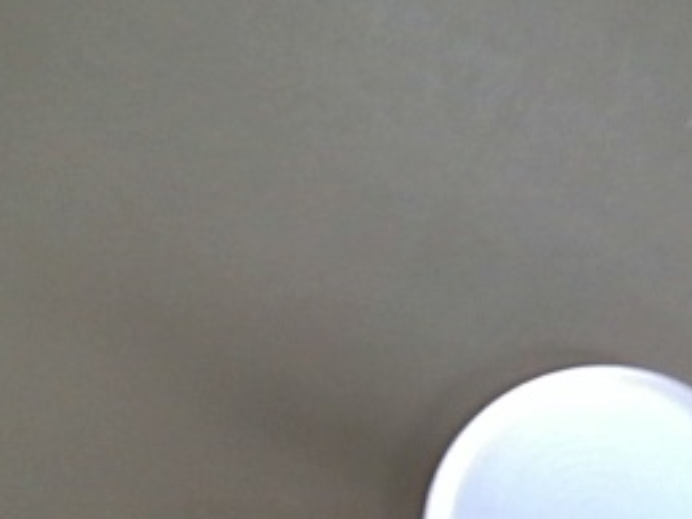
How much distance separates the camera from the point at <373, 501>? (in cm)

56.0cm

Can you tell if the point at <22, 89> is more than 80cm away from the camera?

No

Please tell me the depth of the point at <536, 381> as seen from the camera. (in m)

0.534m

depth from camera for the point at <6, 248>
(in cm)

57.7cm

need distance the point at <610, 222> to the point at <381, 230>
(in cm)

12.1cm

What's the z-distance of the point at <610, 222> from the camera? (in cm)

54.0cm

